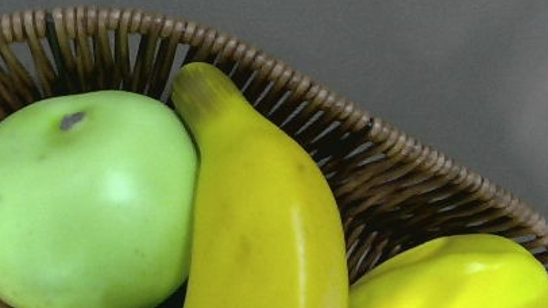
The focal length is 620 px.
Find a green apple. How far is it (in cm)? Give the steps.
Pixel: (72, 203)
Opposite edges: (3, 122), (172, 291)
Size in the image = sqrt((172 - 3)^2 + (291 - 122)^2) = 239 px
Actual size ≈ 6.7 cm
Distance = focal length * actual size / size in the image = 620 * 6.7 / 239 = 17.4 cm
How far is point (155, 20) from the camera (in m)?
0.182
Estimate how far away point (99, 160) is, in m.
0.163
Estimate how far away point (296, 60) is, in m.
0.233
